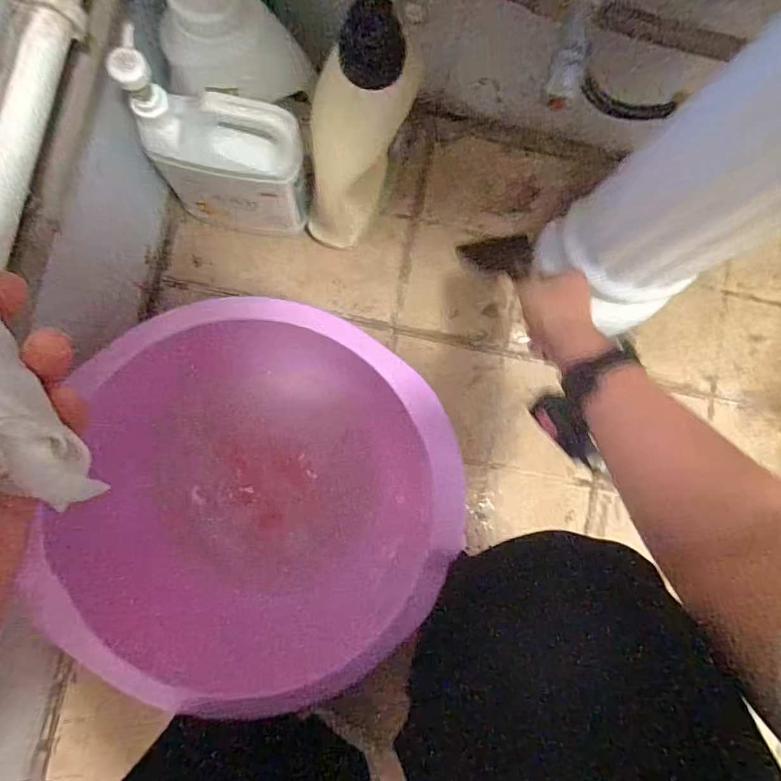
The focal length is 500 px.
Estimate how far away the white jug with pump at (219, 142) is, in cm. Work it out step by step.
Opposite edges: (107, 72), (308, 183)
True size: about 22.5 cm
Apparent size = sqrt((308 - 107)^2 + (183 - 72)^2) = 230 px
Depth = focal length * true size / apparent size = 500 * 22.5 / 230 = 48.9 cm
